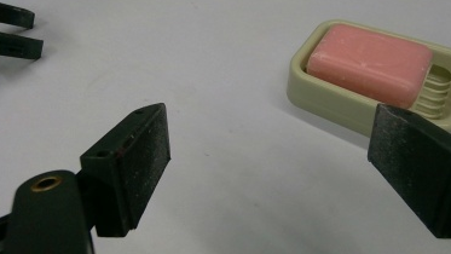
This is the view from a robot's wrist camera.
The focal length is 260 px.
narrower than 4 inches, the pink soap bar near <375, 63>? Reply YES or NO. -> YES
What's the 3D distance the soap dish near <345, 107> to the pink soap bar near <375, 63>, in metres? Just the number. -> 0.036
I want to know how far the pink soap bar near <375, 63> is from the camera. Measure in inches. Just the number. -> 7.2
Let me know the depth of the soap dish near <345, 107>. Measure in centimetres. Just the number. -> 19.1
